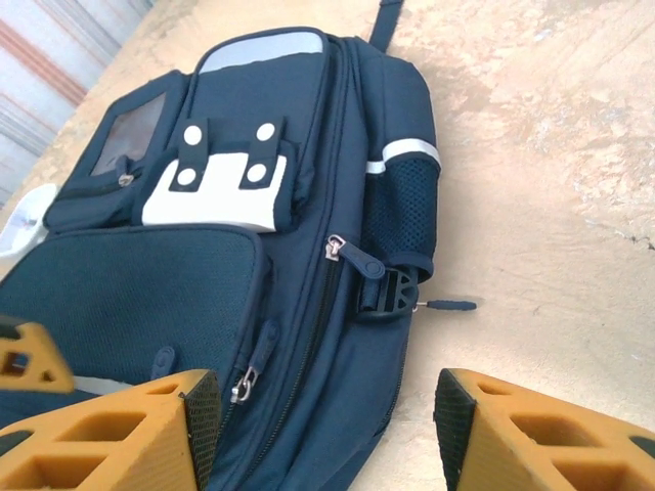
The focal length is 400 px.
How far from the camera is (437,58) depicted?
368mm

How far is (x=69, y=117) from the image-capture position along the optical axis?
65.9 centimetres

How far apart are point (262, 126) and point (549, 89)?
22.1cm

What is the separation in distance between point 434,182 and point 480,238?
5.6 centimetres

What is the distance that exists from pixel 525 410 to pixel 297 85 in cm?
27.2

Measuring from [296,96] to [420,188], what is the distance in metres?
0.114

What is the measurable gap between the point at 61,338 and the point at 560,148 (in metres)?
0.358

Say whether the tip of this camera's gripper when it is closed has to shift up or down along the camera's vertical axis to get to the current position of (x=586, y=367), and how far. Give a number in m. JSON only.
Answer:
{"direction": "down", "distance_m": 0.035}

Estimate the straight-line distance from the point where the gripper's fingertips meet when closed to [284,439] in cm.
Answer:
13.0

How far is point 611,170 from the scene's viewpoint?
0.263 m

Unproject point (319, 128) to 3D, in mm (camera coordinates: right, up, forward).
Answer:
(-4, 78, 274)

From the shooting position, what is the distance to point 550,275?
0.820 feet

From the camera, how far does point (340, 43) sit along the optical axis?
32.3cm

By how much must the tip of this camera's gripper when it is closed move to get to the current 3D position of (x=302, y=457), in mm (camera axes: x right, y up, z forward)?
(-12, -75, 109)

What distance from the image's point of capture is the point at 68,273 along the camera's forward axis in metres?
0.281

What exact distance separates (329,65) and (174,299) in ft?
0.652

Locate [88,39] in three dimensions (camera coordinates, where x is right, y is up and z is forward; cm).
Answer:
(-38.6, 33.2, 65.2)

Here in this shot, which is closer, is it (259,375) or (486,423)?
(486,423)

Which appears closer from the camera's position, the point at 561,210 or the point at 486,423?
the point at 486,423

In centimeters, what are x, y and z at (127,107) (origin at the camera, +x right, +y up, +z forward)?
(-19.6, 13.4, 39.8)

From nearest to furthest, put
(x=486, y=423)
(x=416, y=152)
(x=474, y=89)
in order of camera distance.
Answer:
(x=486, y=423) → (x=416, y=152) → (x=474, y=89)

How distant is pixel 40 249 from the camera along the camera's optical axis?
308 mm

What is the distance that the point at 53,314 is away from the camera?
266 mm

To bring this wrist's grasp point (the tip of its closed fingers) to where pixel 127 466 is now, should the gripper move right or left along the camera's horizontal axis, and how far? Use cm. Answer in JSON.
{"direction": "left", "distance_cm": 2.8}

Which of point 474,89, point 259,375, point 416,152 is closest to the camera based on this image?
point 259,375

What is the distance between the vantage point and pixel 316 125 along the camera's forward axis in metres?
0.271

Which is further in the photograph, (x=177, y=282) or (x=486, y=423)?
(x=177, y=282)
